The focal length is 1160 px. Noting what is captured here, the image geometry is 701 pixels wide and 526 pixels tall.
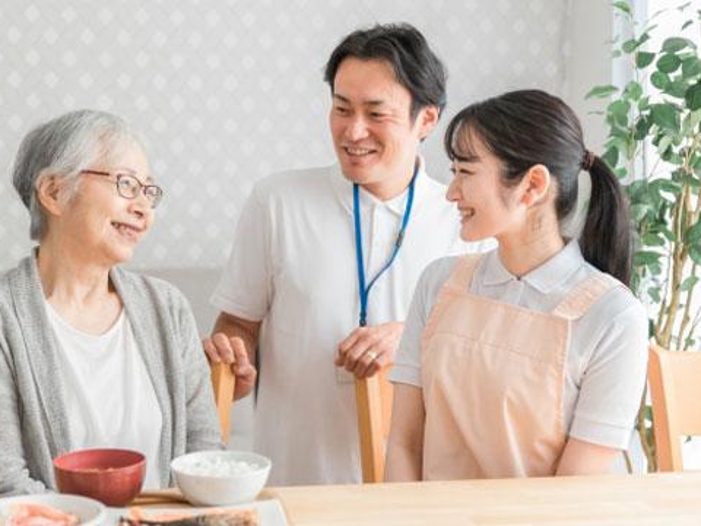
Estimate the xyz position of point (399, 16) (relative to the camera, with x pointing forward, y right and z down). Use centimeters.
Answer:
(411, 17, -87)

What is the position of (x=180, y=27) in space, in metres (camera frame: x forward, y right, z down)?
(3.95, -0.58, -0.81)

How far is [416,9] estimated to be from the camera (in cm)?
413

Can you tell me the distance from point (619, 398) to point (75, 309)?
89cm

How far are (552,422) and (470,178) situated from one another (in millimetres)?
412

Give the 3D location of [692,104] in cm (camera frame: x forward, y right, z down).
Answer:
(299, 88, -41)

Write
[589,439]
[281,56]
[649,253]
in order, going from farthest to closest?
[281,56], [649,253], [589,439]

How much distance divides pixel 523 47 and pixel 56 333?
277 centimetres

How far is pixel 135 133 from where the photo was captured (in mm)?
1942

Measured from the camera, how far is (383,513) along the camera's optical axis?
4.86 feet

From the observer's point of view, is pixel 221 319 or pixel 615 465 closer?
pixel 615 465

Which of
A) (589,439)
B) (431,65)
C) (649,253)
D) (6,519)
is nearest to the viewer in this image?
(6,519)

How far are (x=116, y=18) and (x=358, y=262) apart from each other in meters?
1.92

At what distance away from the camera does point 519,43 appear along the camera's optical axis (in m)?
4.22

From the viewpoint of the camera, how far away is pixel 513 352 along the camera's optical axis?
1808 millimetres

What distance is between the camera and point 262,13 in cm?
401

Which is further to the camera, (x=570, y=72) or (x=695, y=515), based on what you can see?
(x=570, y=72)

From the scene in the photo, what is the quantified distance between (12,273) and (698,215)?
199 centimetres

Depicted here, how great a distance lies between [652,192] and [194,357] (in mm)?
1611

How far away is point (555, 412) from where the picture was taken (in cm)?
179

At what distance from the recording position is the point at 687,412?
1.94 metres

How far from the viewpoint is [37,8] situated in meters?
3.85

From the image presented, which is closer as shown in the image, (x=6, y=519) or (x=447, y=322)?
(x=6, y=519)
